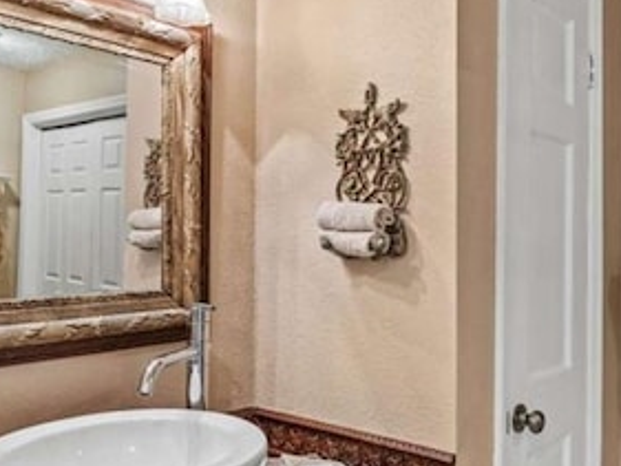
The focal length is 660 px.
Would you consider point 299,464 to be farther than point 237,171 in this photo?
No

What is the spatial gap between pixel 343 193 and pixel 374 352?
0.36 metres

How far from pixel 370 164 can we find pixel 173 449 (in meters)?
0.71

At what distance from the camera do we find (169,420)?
131cm

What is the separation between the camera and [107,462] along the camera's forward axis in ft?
4.18

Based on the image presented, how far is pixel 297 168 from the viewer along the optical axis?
1619mm

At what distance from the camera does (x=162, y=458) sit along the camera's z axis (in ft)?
4.30

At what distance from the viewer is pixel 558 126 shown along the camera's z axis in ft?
5.57

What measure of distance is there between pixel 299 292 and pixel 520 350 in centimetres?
55

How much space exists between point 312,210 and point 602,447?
1.17 metres

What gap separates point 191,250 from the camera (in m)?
1.58

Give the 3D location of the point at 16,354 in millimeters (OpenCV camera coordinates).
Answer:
(-561, 235, 1318)

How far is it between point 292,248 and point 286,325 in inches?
7.6

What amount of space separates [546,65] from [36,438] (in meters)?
1.43

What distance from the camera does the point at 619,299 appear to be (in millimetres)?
2021

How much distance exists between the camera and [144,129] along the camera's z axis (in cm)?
152

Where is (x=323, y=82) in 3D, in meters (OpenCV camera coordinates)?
(0.04, -0.35, 1.56)

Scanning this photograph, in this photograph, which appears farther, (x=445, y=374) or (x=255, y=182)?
(x=255, y=182)

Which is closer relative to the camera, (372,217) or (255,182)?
(372,217)

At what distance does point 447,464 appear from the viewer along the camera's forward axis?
51.3 inches

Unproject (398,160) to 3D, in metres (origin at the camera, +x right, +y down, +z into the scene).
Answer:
(0.19, -0.15, 1.39)
